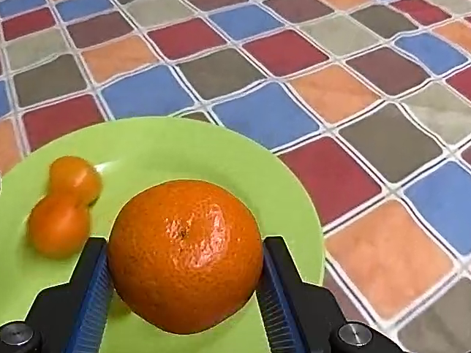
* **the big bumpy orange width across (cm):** 4
